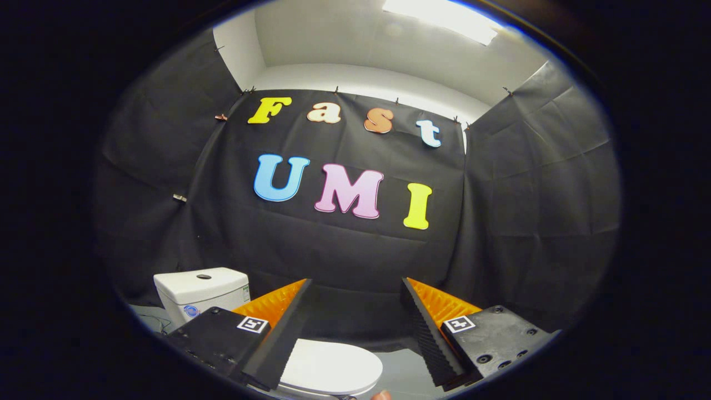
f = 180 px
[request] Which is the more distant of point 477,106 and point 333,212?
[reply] point 477,106
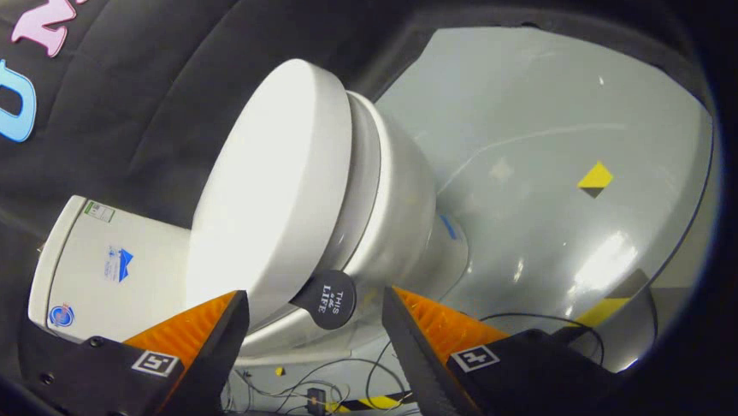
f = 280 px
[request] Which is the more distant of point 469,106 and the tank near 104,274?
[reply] point 469,106
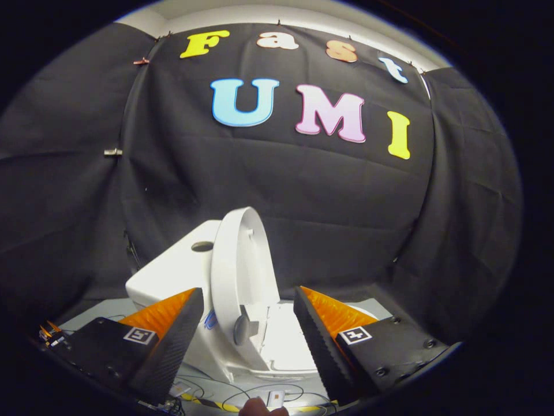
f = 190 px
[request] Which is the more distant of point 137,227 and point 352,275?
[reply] point 352,275
